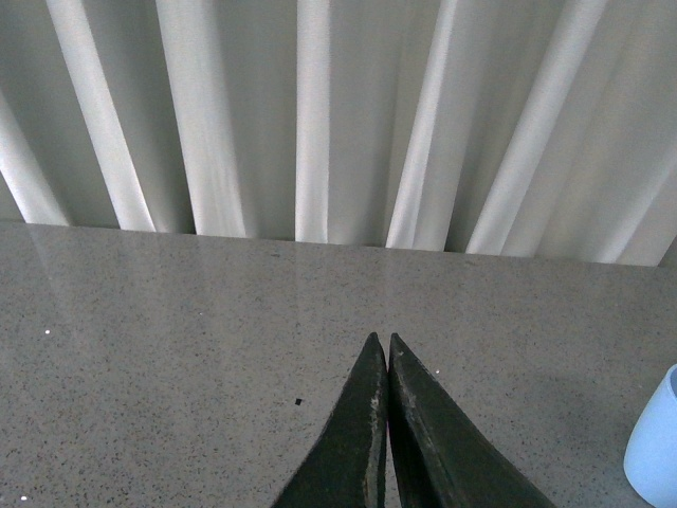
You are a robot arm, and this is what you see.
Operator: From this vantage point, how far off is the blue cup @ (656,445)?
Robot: 31.3 centimeters.
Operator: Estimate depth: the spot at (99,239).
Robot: 62.1 centimeters.
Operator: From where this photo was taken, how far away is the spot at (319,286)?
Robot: 54.7 centimeters.
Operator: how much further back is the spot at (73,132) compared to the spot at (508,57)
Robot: 9.6 centimeters.
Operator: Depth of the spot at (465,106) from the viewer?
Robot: 49.3 centimeters.
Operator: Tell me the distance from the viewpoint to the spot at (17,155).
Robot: 57.8 centimeters.
